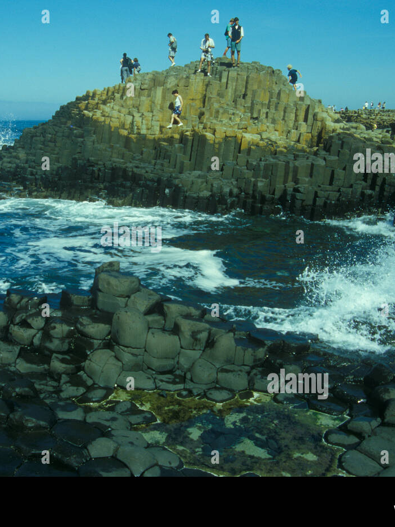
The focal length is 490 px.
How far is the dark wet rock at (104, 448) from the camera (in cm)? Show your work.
Edge pixels: (87, 448), (118, 445)
Physical size ~ 36.0 cm
Apparent size = sqrt((118 - 87)**2 + (448 - 445)**2) = 31 px
Distance = focal length * physical size / apparent size = 490 * 36.0 / 31 = 569.0 cm
